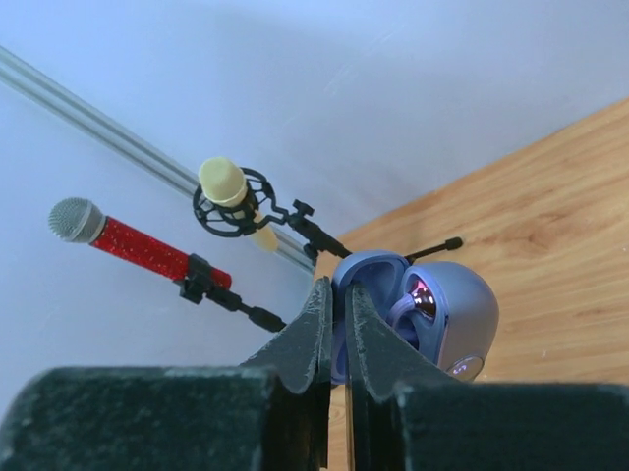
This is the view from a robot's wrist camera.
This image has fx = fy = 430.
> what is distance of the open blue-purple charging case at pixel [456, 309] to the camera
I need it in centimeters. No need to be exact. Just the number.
13
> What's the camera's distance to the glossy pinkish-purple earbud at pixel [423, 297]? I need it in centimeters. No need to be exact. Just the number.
13
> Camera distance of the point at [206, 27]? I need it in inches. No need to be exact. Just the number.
21
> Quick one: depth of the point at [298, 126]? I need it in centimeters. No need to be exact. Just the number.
62
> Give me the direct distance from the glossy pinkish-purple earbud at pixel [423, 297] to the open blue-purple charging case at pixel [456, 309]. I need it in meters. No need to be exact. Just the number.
0.01
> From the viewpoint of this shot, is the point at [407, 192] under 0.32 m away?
nope
